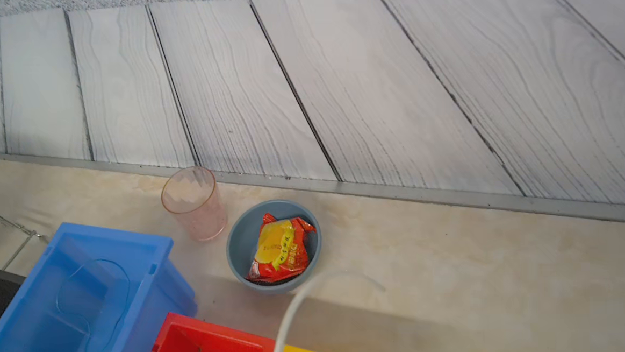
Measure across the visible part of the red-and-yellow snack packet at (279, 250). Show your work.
Real span ≈ 6.2 cm
Edges: (258, 244), (308, 259)
Apparent span = √((308 - 258)² + (259 - 244)²) = 52 px
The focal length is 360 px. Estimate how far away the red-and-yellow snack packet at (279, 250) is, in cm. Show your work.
Depth = focal length × real span / apparent span = 360 × 6.2 / 52 = 42.9 cm
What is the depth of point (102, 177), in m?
0.627
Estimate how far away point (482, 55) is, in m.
0.334
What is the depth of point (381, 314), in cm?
39.9
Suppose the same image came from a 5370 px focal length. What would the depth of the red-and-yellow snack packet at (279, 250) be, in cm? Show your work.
Depth = focal length × real span / apparent span = 5370 × 6.2 / 52 = 640.3 cm
